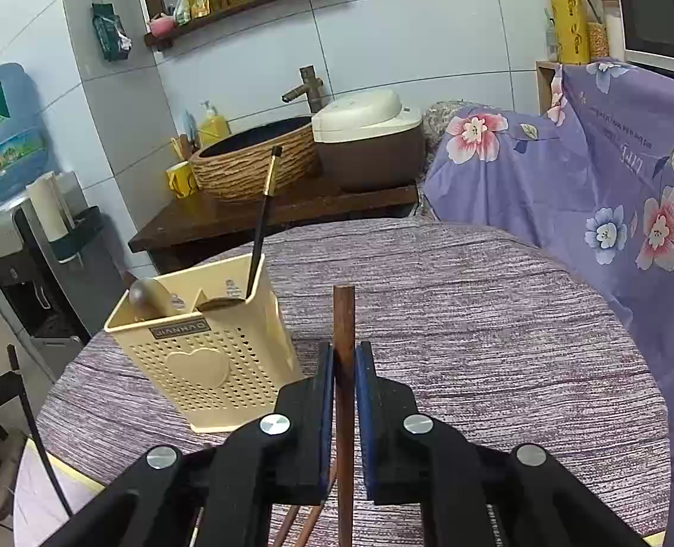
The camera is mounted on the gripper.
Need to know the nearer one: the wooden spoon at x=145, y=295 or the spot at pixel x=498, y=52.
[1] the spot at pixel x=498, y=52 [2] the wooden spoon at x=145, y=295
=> 2
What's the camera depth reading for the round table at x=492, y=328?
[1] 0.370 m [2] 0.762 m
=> 1
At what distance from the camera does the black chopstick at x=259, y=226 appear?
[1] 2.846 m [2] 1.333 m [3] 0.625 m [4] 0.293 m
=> 4
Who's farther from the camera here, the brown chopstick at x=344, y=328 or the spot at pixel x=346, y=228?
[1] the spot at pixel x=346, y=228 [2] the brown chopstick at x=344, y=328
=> 1
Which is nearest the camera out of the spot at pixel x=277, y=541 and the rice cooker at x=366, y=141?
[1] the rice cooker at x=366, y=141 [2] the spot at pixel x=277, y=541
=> 2
